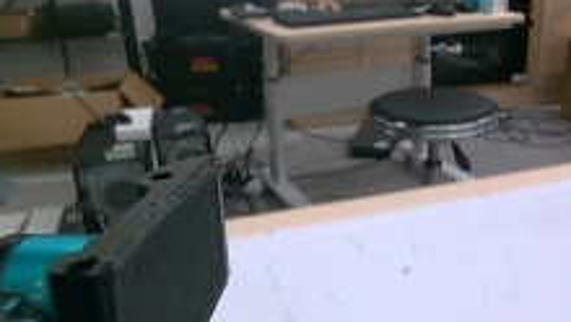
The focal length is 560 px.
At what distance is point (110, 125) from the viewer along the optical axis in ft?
5.46

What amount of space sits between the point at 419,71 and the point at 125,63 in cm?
161.3

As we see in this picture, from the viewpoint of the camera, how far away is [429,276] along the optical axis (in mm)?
376

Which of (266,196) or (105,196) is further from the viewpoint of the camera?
(266,196)

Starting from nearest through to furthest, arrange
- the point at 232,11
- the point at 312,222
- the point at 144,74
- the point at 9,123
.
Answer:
the point at 312,222, the point at 232,11, the point at 9,123, the point at 144,74

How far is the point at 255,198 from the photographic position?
6.607ft

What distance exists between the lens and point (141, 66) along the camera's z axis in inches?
114.79

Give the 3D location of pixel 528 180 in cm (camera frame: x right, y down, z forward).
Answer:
(23.4, 1.9, 51.3)

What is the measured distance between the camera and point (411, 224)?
0.45 meters

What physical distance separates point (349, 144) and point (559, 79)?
4.190 feet

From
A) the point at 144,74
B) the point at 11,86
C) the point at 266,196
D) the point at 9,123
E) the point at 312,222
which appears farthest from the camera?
the point at 144,74

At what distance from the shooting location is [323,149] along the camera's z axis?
8.052 feet

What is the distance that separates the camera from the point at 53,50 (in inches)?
118.15

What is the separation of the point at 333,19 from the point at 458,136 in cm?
51.1

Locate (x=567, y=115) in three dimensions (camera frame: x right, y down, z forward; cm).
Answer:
(139.6, -22.7, 260.5)

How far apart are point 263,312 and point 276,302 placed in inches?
0.48

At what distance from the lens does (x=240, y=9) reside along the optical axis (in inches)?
69.08

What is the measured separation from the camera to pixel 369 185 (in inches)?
80.20

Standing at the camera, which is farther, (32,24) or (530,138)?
(32,24)

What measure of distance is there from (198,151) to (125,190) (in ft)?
0.90

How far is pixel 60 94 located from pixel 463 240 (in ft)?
7.31

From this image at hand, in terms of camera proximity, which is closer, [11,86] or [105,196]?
[105,196]

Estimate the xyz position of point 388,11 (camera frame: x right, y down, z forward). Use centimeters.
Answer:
(30.3, -43.9, 162.5)
